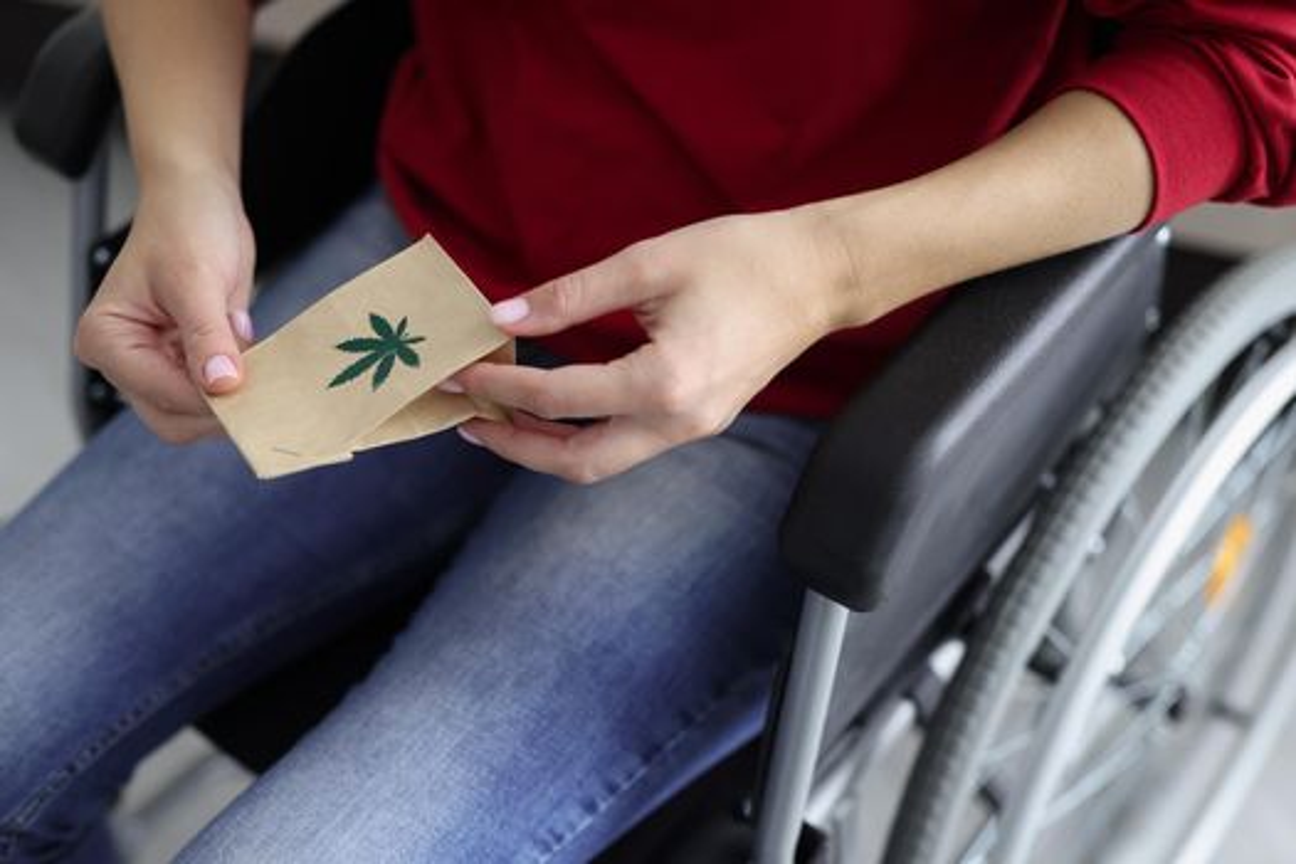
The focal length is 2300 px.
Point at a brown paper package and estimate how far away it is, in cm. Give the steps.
Pixel: (364, 366)
Endpoints: (235, 440), (482, 297)
Apparent size = sqrt((482 - 235)^2 + (440 - 297)^2) = 285 px
Physical size ≈ 10.5 cm
Distance from the camera = focal length * physical size / apparent size = 2300 * 10.5 / 285 = 84.7 cm
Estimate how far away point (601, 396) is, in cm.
81.8
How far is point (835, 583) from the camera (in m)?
0.784
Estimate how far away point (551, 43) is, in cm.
97.2
